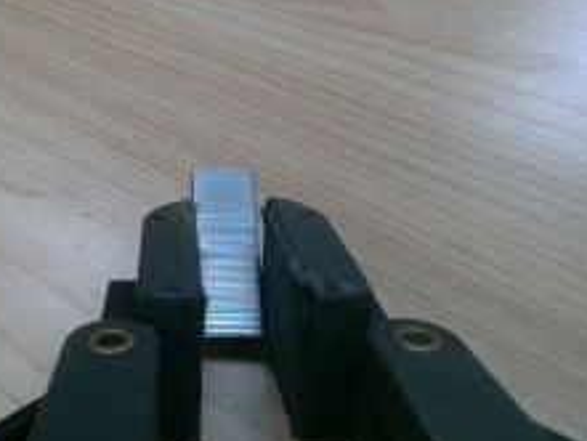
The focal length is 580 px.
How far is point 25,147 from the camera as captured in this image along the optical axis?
12.6 centimetres

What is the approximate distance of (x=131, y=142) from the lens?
0.426 ft

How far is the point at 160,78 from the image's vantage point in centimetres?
14.1

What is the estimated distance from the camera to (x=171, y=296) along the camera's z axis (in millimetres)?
70

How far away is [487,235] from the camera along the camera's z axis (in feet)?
0.412

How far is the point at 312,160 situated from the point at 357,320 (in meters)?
0.063

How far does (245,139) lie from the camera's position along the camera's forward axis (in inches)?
5.25

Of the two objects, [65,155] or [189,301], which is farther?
[65,155]

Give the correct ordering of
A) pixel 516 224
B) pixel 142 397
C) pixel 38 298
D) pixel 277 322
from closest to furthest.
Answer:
pixel 142 397 → pixel 277 322 → pixel 38 298 → pixel 516 224

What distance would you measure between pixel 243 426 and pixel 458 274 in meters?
0.051

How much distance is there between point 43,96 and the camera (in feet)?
0.442

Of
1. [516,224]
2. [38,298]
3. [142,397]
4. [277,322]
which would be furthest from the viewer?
[516,224]

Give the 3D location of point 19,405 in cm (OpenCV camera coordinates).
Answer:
(-4.9, 3.4, 9.7)

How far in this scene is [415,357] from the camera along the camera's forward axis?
2.74 inches

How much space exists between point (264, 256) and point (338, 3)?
0.094 metres

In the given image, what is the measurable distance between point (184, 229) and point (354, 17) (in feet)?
0.312

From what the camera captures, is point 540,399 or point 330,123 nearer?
point 540,399

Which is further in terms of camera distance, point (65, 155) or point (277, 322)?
point (65, 155)

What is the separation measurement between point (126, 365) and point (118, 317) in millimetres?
16

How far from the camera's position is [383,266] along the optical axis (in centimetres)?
12.0

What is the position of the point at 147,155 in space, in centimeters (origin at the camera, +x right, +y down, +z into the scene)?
(-3.3, -1.5, 12.8)

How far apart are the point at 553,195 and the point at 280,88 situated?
0.209 ft

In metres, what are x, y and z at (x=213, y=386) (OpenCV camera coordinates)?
(-0.014, 0.030, 0.102)
